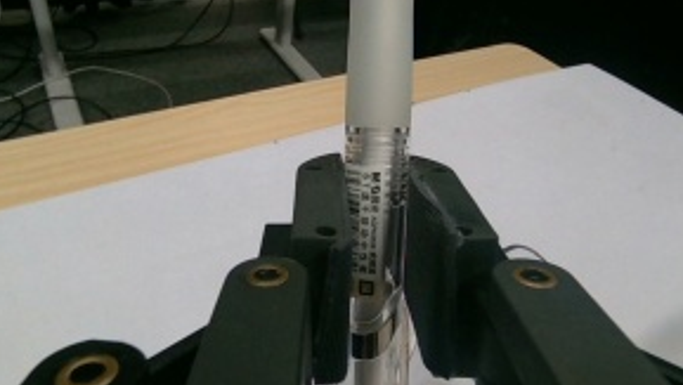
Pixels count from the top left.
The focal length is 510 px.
Which has the lower depth value, point x=152, y=251 or point x=665, y=270?
point x=152, y=251

What is the depth value of point x=459, y=10 in mm? Just the number.
1293

Range to point x=185, y=62 in mm? Just the number.
1663

Next, the distance between point x=544, y=93 and point x=665, y=270. Use mm. Just the number.
219

Depth comparison between point x=544, y=93 and point x=213, y=249: which is farther?
point x=544, y=93

